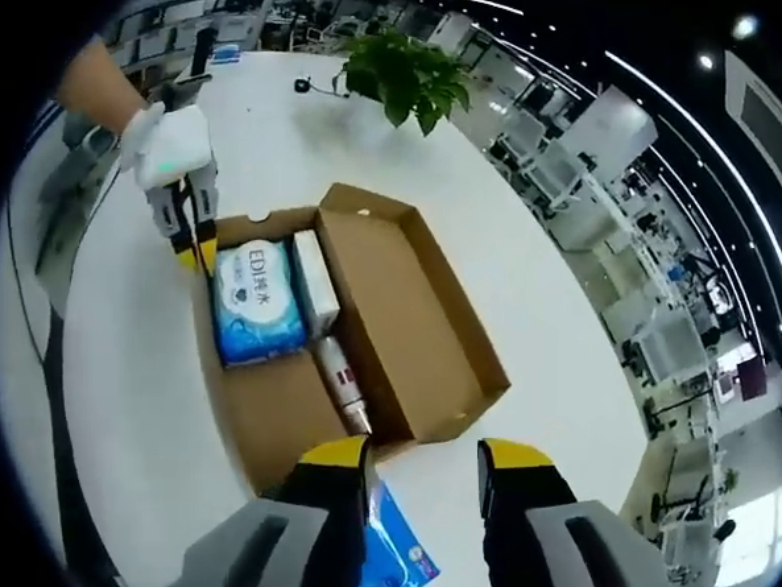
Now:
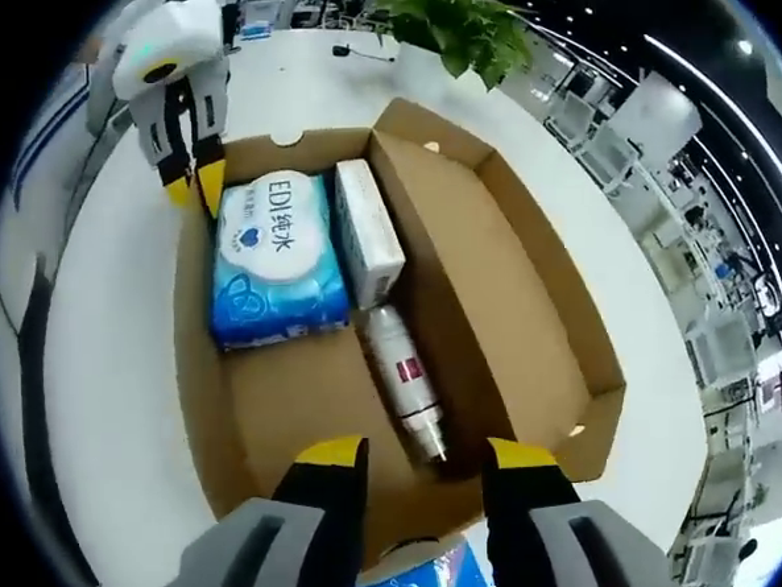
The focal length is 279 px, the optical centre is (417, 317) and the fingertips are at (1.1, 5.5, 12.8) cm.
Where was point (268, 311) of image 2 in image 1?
[257, 343]
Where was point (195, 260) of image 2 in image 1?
[203, 306]
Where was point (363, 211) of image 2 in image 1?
[312, 273]
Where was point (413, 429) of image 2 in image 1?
[349, 414]
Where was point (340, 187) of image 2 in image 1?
[297, 253]
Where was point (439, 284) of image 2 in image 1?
[359, 325]
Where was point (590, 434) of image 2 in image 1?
[466, 418]
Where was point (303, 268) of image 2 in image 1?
[277, 315]
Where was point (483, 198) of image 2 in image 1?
[402, 248]
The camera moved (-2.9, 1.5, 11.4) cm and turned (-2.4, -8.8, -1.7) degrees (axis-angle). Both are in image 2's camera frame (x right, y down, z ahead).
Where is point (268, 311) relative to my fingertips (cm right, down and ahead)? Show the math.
Match in image 1: (257, 343)
Lens distortion: too large to triangulate
Depth by eye ≈ 15.8 cm
Right of the camera ≈ -9.4 cm
Down from the camera ≈ -0.3 cm
Offset = (right, down, depth) - fingertips = (-9.4, -0.3, 15.8) - (1.1, 5.5, 12.8) = (-10.5, -5.8, 3.0) cm
If I closed now, would that point be between the fingertips? no
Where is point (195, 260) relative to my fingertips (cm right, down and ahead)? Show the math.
Match in image 1: (203, 306)
Lens distortion: too large to triangulate
Depth by eye ≈ 13.8 cm
Right of the camera ≈ -14.6 cm
Down from the camera ≈ -3.7 cm
Offset = (right, down, depth) - fingertips = (-14.6, -3.7, 13.8) - (1.1, 5.5, 12.8) = (-15.7, -9.2, 1.0) cm
If I closed now, would that point be between the fingertips? no
